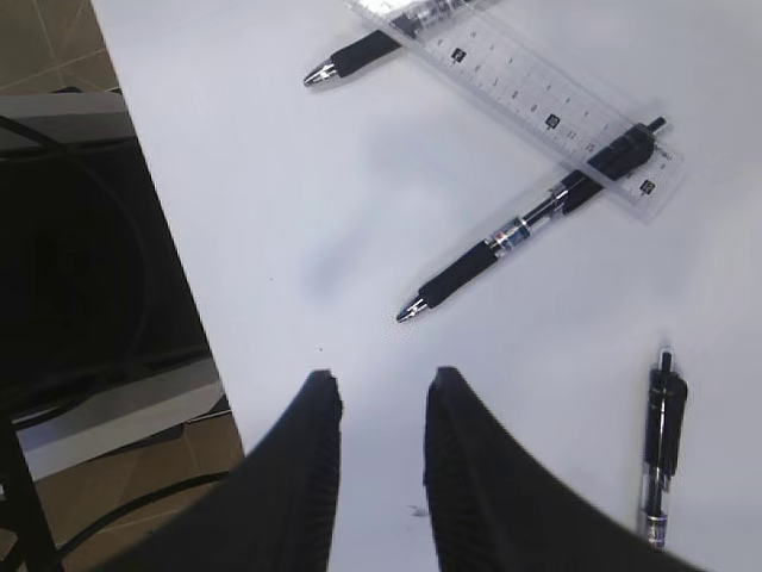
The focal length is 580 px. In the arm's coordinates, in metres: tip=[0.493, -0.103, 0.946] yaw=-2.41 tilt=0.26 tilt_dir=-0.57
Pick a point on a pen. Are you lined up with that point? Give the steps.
Pen: at (668, 390)
Going straight down, the gripper lands at: (395, 257)
Offset right in the picture: about 0.124 m
Offset up in the picture: about -0.058 m
Picture right, in the arm's axes = (cos(yaw), sin(yaw)) = (cos(-2.41), sin(-2.41)) = (-0.744, -0.668)
Picture up, in the arm's axes = (-sin(yaw), cos(yaw)) = (0.668, -0.744)
Move = offset right * picture right + offset up * picture up = 0.124 * (-0.744, -0.668) + (-0.058) * (0.668, -0.744) = (-0.131, -0.040) m
New position = tip + move = (0.493, -0.103) + (-0.131, -0.040) = (0.362, -0.143) m
Distance to move = sqrt((-0.131)^2 + (-0.040)^2) = 0.137 m
Lined up (within 0.02 m)? 0.137 >= 0.02, so no
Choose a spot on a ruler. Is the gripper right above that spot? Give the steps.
Ruler: at (456, 36)
Going straight down, the gripper lands at: (395, 257)
Offset right in the picture: about 0.027 m
Offset up in the picture: about 0.098 m
Picture right, in the arm's axes = (cos(yaw), sin(yaw)) = (cos(-2.41), sin(-2.41)) = (-0.744, -0.668)
Picture up, in the arm's axes = (-sin(yaw), cos(yaw)) = (0.668, -0.744)
Move = offset right * picture right + offset up * picture up = 0.027 * (-0.744, -0.668) + 0.098 * (0.668, -0.744) = (0.045, -0.091) m
New position = tip + move = (0.493, -0.103) + (0.045, -0.091) = (0.538, -0.194) m
Distance to move = sqrt(0.045^2 + (-0.091)^2) = 0.102 m
Lined up (within 0.02 m)? 0.102 >= 0.02, so no
